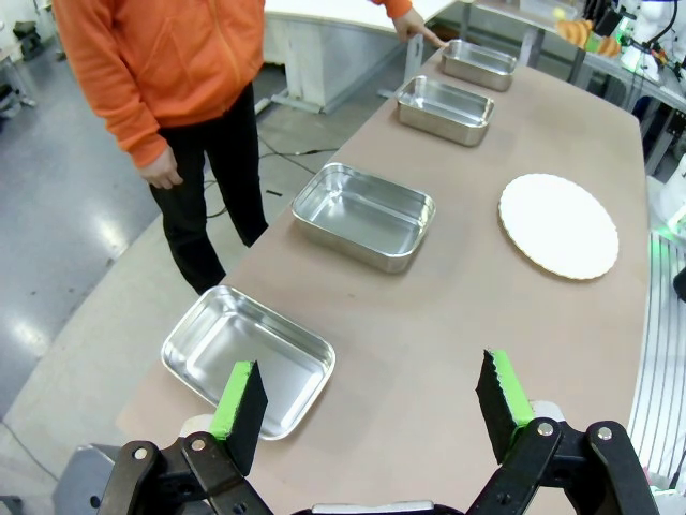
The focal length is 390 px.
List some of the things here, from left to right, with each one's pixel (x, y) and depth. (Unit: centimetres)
- rectangular metal tray: [225, 326]; 48.4 cm
- rectangular metal tray: [381, 223]; 58.0 cm
- rectangular metal tray: [435, 107]; 77.1 cm
- rectangular metal tray: [492, 69]; 78.1 cm
- round white plate: [555, 222]; 58.0 cm

